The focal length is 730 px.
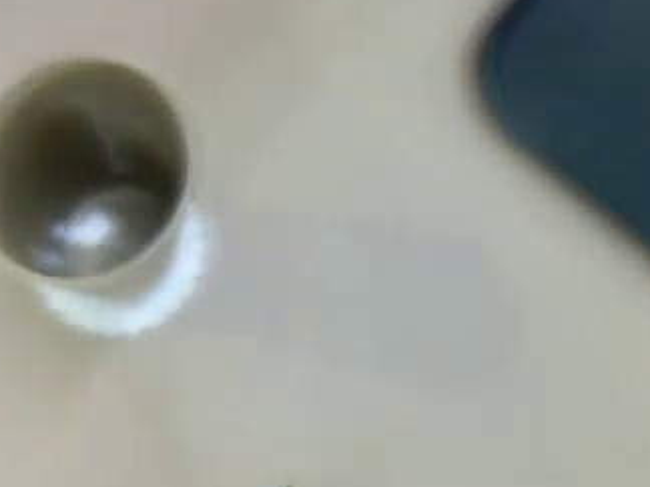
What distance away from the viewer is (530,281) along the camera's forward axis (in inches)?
17.17

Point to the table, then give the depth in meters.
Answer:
(412, 347), 0.419 meters

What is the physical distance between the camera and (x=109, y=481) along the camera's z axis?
0.38 m

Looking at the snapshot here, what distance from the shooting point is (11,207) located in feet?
0.91

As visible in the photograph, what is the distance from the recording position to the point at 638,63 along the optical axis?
0.47 m

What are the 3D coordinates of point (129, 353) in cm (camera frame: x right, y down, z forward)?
(-11.0, 6.0, 39.5)

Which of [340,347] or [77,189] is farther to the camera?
[340,347]

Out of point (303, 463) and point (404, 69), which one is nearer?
point (303, 463)

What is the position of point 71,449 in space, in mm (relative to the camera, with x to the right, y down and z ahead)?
(-144, 112, 381)

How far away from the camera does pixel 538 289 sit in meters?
0.44

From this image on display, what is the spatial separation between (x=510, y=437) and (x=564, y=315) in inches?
3.32

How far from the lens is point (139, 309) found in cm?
40.0

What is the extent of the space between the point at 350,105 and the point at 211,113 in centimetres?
8.3

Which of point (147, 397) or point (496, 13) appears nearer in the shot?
point (147, 397)

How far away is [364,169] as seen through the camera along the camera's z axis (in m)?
0.43

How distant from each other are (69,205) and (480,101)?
0.841 feet

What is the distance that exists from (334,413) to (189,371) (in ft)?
0.28

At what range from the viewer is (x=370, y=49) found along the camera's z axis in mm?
445
